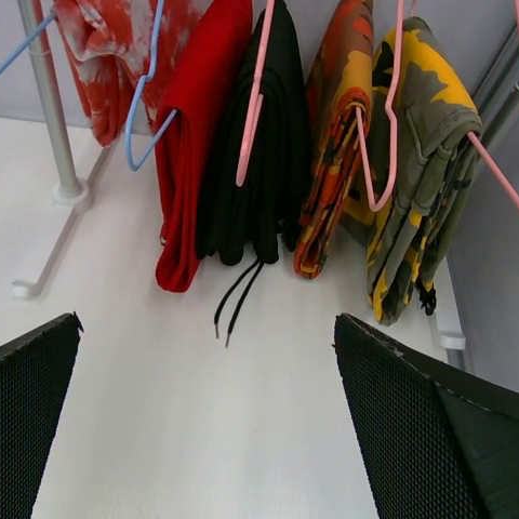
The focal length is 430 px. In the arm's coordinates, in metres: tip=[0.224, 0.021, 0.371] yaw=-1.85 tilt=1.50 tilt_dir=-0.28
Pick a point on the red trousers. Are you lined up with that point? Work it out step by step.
Red trousers: at (194, 142)
Spot straight below the gripper: (202, 484)
Error right in the picture ~ -0.010 m
Error up in the picture ~ 0.224 m
Picture right, in the arm's axes = (cos(yaw), sin(yaw)) = (cos(-1.85), sin(-1.85)) = (-0.276, -0.961)
Picture up, in the arm's axes = (-sin(yaw), cos(yaw)) = (0.961, -0.276)
Move = error right * picture right + error up * picture up = -0.010 * (-0.276, -0.961) + 0.224 * (0.961, -0.276) = (0.218, -0.052) m
Target = tip + move = (0.224, 0.021) + (0.218, -0.052) = (0.442, -0.031) m
Length of the move = sqrt(0.218**2 + (-0.052)**2) = 0.224 m
Lined up (within 0.02 m)? 0.224 >= 0.02, so no
